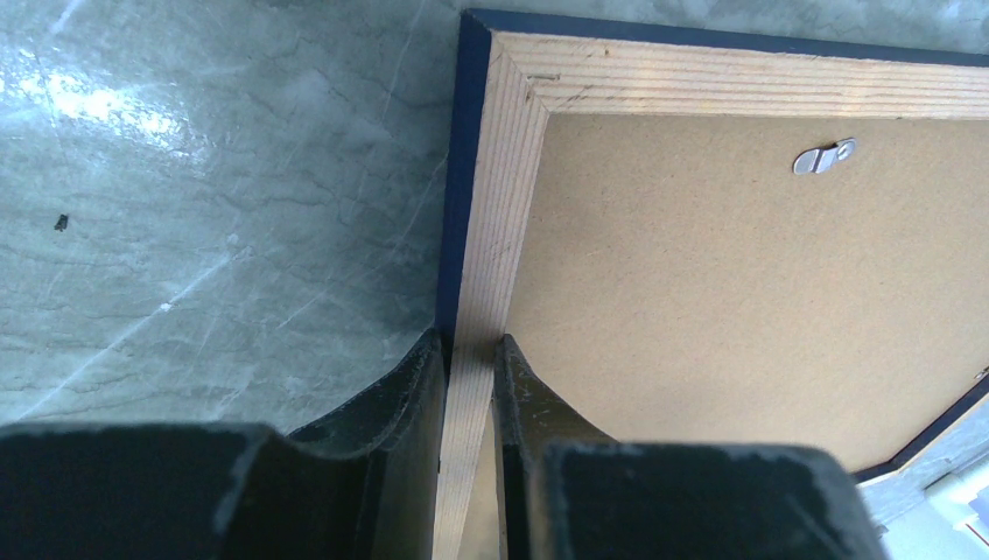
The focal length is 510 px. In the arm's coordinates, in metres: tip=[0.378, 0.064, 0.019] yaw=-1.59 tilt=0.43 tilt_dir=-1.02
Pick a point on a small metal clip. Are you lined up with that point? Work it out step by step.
Small metal clip: pixel (819, 158)
Where the gripper would land: (472, 342)
Gap right in the image ≈ 0.110 m
Gap up in the image ≈ 0.043 m
Image right, in the arm's axes = (cos(yaw), sin(yaw)) = (cos(-1.59), sin(-1.59)) = (-0.019, -1.000)
Image up, in the arm's axes = (-sin(yaw), cos(yaw)) = (1.000, -0.019)
Move = gap right × image right + gap up × image up = 0.110 × (-0.019, -1.000) + 0.043 × (1.000, -0.019) = (0.041, -0.111) m
New position = tip + move = (0.378, 0.064) + (0.041, -0.111) = (0.419, -0.047) m
Distance to move = √(0.041² + (-0.111)²) = 0.118 m
Lined up (within 0.02 m)? 0.118 ≥ 0.02, so no
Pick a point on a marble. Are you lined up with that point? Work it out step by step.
Marble: pixel (224, 127)
Where the gripper would land: (472, 342)
Gap right in the image ≈ -0.048 m
Gap up in the image ≈ 0.068 m
Image right, in the arm's axes = (cos(yaw), sin(yaw)) = (cos(-1.59), sin(-1.59)) = (-0.019, -1.000)
Image up, in the arm's axes = (-sin(yaw), cos(yaw)) = (1.000, -0.019)
Move = gap right × image right + gap up × image up = -0.048 × (-0.019, -1.000) + 0.068 × (1.000, -0.019) = (0.069, 0.047) m
New position = tip + move = (0.378, 0.064) + (0.069, 0.047) = (0.447, 0.111) m
Distance to move = √(0.069² + 0.047²) = 0.083 m
Lined up (within 0.02 m)? 0.083 ≥ 0.02, so no
